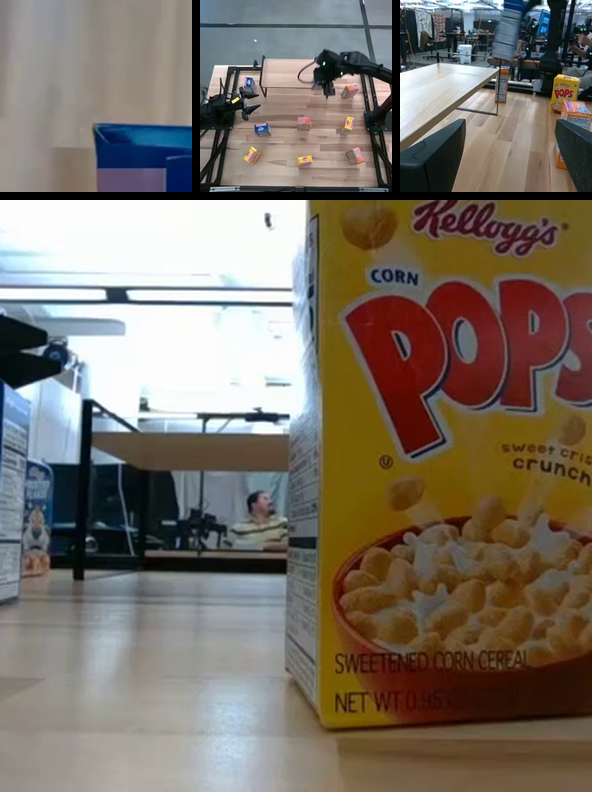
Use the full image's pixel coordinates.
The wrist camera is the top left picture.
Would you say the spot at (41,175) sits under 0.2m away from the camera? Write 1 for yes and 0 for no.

0

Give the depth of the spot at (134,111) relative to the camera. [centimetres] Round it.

39cm

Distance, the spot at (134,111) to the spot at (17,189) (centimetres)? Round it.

12cm

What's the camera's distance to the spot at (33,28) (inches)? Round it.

16in

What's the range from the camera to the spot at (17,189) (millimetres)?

367mm

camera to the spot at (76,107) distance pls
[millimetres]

388mm

